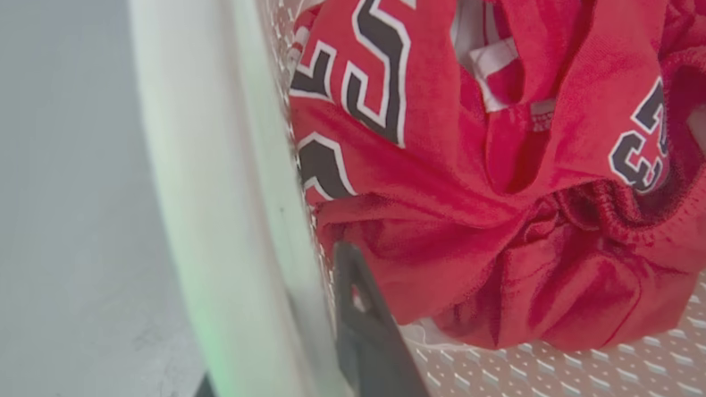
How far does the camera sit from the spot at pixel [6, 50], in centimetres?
20.8 centimetres
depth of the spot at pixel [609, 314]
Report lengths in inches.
8.0 inches
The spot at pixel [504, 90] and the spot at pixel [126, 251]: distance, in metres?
0.194 metres
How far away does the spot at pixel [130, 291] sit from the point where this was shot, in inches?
8.7 inches
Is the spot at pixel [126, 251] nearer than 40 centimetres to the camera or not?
yes
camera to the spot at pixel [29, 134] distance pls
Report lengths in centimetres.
21.3 centimetres
